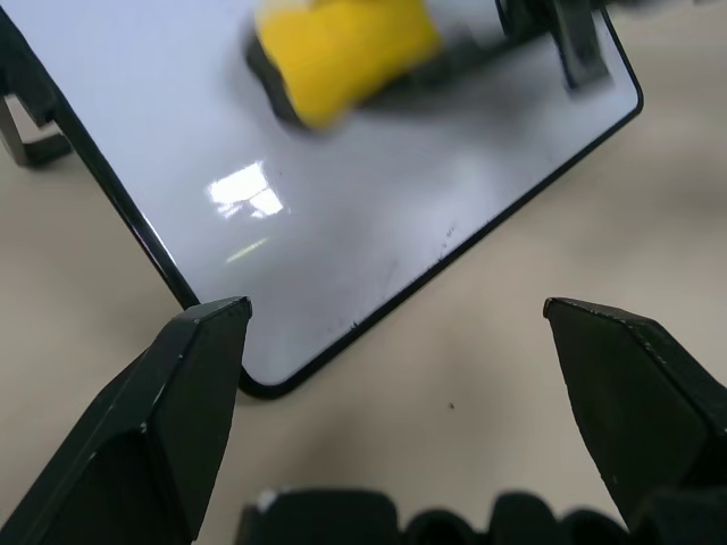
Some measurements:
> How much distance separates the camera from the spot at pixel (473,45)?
163 mm
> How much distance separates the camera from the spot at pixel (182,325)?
76 mm
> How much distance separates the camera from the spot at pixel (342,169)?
162 mm
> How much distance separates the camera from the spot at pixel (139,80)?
134 mm
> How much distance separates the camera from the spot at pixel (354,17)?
146 mm
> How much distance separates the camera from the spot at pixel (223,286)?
139 mm
